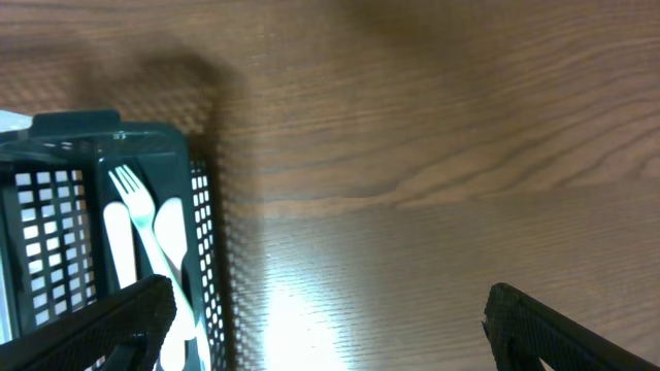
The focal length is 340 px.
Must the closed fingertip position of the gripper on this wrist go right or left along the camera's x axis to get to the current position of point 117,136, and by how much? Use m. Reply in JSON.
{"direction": "left", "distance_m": 0.139}

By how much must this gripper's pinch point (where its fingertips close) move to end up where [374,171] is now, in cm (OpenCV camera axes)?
(4.3, -4.6, 20.5)

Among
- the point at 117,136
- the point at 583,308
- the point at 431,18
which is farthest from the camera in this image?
the point at 583,308

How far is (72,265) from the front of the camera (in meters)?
0.261

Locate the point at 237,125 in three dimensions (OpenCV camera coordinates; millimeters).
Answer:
(-79, -52, 295)

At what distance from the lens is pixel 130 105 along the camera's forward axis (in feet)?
0.962

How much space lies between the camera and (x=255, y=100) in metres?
0.294

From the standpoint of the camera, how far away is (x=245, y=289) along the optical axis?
30.6cm

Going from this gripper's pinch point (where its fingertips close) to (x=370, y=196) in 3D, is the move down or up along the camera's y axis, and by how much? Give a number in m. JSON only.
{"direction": "up", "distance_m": 0.024}

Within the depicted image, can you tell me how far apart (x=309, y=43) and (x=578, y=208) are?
28.4 centimetres

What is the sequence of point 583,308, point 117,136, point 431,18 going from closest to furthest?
point 117,136, point 431,18, point 583,308

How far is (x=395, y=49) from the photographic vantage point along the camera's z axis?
29.2 cm

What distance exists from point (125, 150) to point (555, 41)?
38.2 cm

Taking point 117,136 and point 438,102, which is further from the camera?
point 438,102

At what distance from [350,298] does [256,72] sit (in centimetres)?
22.0

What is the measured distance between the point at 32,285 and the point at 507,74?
0.404 metres

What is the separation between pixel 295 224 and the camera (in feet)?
0.992

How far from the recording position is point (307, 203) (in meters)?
0.301

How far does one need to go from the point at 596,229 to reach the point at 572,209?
0.029 m

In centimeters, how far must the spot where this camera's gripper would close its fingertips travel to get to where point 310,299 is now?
22.5

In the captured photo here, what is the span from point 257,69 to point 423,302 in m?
0.258

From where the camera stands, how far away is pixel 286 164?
11.74 inches

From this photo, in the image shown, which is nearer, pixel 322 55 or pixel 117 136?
pixel 117 136

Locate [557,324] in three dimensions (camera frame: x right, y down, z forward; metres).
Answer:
(0.048, 0.029, 0.069)

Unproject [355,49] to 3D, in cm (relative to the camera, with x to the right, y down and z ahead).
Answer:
(2.5, -11.7, 29.1)

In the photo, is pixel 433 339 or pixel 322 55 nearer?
pixel 322 55

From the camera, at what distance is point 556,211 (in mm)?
303
